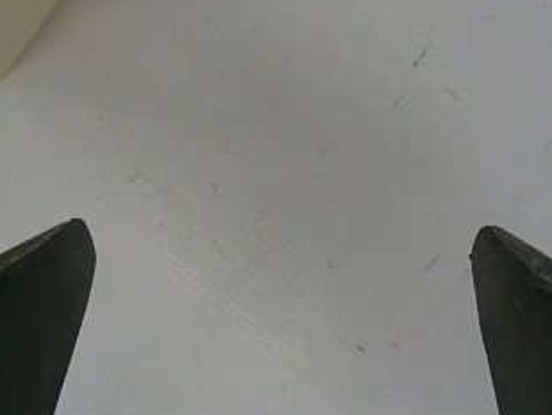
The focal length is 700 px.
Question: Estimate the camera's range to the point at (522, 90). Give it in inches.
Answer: Approximately 18.2 in.

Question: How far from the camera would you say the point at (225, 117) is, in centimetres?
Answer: I'd estimate 42.1 cm.

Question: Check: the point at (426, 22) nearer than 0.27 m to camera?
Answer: no

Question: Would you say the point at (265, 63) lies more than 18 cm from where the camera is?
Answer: yes

